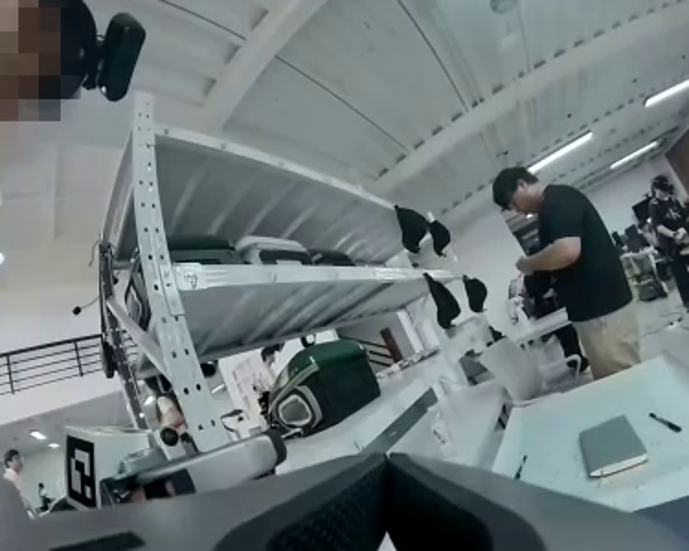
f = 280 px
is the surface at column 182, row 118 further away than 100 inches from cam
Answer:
No
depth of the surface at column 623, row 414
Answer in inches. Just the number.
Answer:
19.7
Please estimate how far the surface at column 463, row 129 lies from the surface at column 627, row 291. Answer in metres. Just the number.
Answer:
2.200
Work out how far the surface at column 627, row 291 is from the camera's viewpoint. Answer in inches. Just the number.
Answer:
32.6
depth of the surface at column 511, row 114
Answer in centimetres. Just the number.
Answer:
258.6
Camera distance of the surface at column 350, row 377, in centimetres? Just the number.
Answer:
81.9
